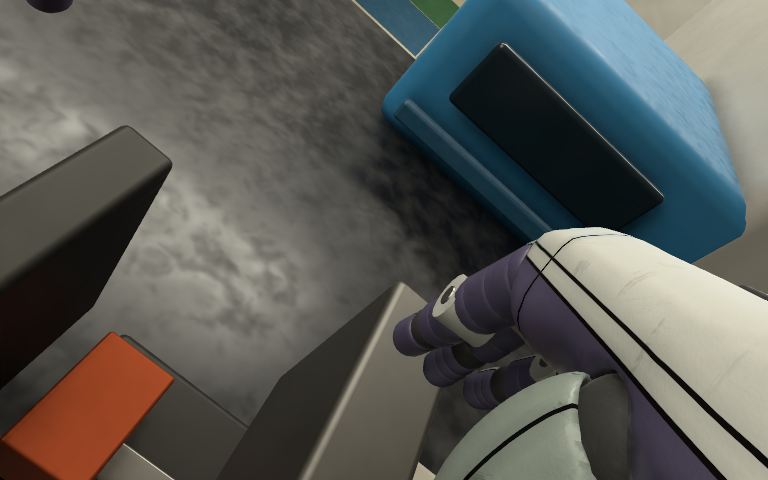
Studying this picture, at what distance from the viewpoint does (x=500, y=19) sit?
2.889 ft

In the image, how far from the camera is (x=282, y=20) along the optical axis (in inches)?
40.36

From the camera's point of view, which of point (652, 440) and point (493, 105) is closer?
point (652, 440)

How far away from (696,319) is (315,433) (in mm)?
201

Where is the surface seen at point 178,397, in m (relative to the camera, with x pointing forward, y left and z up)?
(0.484, 0.175, -0.134)

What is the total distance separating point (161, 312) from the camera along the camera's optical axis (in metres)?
0.583

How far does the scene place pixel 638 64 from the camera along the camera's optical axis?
39.80 inches

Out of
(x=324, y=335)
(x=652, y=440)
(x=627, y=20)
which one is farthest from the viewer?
(x=627, y=20)

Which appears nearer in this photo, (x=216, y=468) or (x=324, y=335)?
(x=216, y=468)

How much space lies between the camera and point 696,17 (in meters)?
1.753

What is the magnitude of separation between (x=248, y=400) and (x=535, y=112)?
2.012ft

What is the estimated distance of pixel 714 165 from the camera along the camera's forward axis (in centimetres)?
93.4

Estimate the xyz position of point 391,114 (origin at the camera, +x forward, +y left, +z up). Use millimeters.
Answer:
(1035, -14, 228)

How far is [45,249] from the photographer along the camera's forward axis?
0.281m

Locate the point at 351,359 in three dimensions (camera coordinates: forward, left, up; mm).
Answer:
(285, 16, -60)

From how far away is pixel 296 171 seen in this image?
82.5 centimetres

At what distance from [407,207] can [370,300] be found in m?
0.223

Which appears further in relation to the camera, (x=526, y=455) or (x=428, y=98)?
(x=428, y=98)

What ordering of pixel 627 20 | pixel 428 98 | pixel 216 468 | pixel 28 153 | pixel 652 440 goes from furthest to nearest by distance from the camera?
1. pixel 627 20
2. pixel 428 98
3. pixel 28 153
4. pixel 216 468
5. pixel 652 440

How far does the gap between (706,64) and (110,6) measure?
4.474 feet

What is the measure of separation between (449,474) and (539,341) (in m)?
0.033

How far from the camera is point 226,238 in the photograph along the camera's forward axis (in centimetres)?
68.4

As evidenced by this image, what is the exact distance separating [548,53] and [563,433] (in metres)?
0.899
